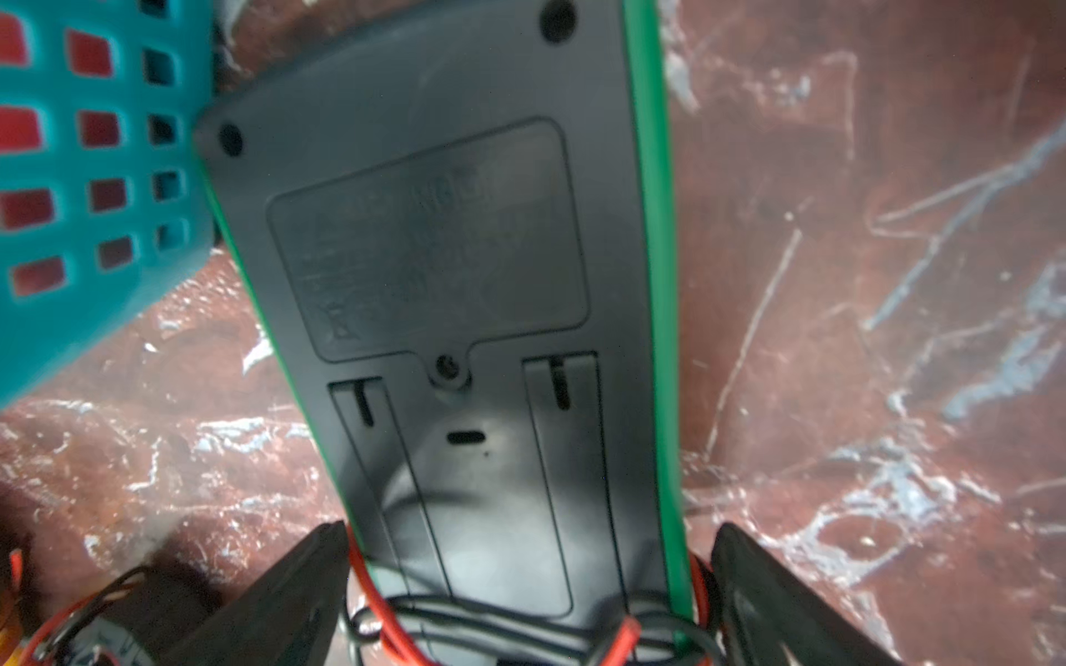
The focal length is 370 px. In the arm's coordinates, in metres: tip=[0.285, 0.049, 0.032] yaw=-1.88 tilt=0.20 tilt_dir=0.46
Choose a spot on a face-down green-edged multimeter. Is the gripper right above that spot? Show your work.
Face-down green-edged multimeter: at (453, 412)
Spot straight below the gripper: (525, 541)
Offset right in the image ≈ -0.016 m
Offset up in the image ≈ 0.036 m
Image right, in the arm's axes = (cos(yaw), sin(yaw)) = (cos(-1.88), sin(-1.88)) = (-0.304, -0.953)
Image up, in the arm's axes = (-sin(yaw), cos(yaw)) = (0.953, -0.304)
Move = offset right × image right + offset up × image up = -0.016 × (-0.304, -0.953) + 0.036 × (0.953, -0.304) = (0.039, 0.004) m
New position = tip + move = (0.285, 0.049) + (0.039, 0.004) = (0.324, 0.053) m
Distance to move = √(0.039² + 0.004²) = 0.039 m
Lined up (within 0.02 m)? 0.039 ≥ 0.02, so no
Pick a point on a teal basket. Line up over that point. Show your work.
Teal basket: at (105, 65)
Spot straight below the gripper: (525, 541)
Offset right in the image ≈ -0.071 m
Offset up in the image ≈ 0.098 m
Image right, in the arm's axes = (cos(yaw), sin(yaw)) = (cos(-1.88), sin(-1.88)) = (-0.304, -0.953)
Image up, in the arm's axes = (-sin(yaw), cos(yaw)) = (0.953, -0.304)
Move = offset right × image right + offset up × image up = -0.071 × (-0.304, -0.953) + 0.098 × (0.953, -0.304) = (0.115, 0.038) m
New position = tip + move = (0.285, 0.049) + (0.115, 0.038) = (0.400, 0.087) m
Distance to move = √(0.115² + 0.038²) = 0.121 m
Lined up before the move (within 0.02 m)? 0.121 ≥ 0.02, so no
